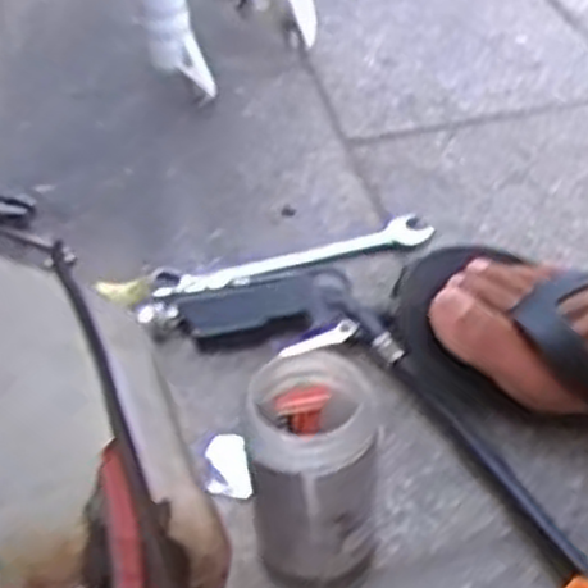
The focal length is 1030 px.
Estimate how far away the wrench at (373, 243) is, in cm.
67.4
